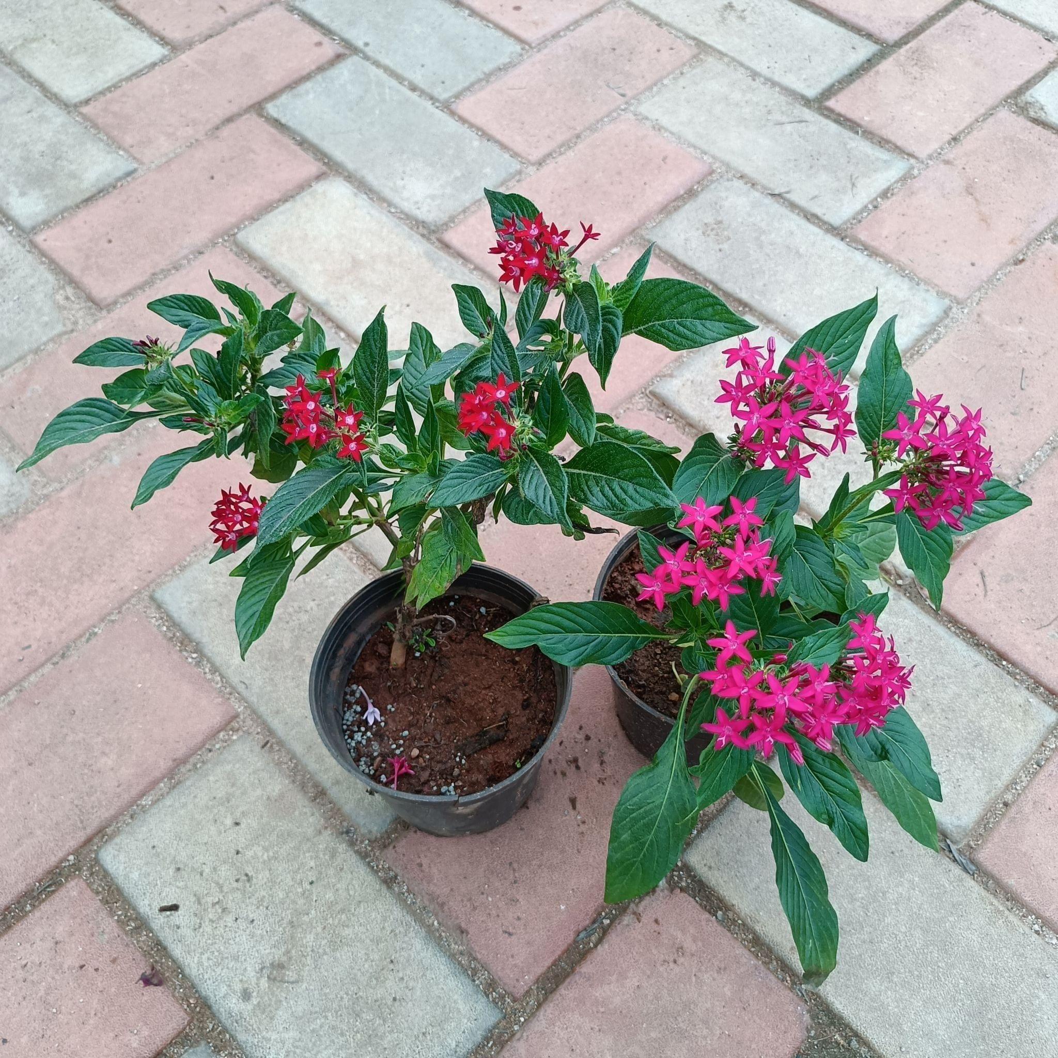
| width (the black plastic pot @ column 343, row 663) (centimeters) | 13 |
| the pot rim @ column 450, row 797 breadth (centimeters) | 12 |
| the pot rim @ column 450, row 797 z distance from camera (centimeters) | 74 |
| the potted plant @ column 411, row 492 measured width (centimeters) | 29 |
